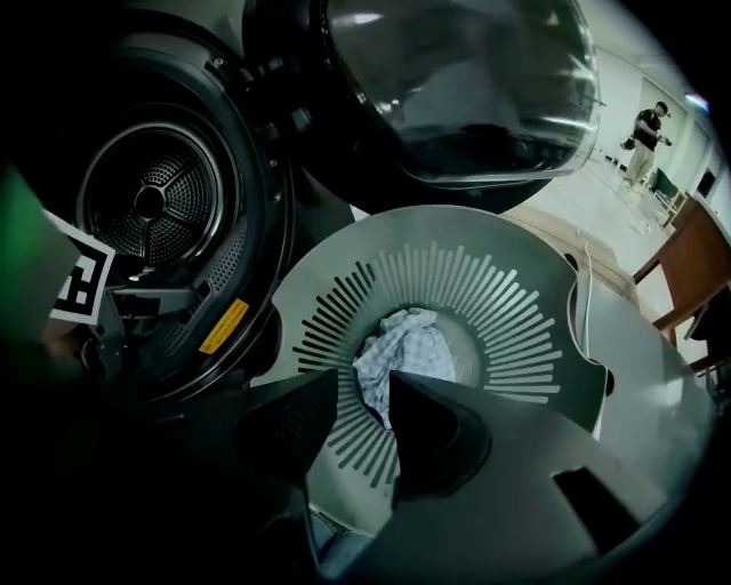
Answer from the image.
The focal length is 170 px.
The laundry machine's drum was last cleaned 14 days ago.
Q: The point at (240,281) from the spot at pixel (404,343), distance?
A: 10.9 inches
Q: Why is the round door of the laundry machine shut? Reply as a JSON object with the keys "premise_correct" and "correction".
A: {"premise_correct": false, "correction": "The round door of the machine is open, not shut."}
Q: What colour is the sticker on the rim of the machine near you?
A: The sticker is yellow-orange.
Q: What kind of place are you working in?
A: I'm in an indoor room with pale walls and a light floor, next to a front-loading laundry machine.
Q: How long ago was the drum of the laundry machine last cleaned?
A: 14 days ago
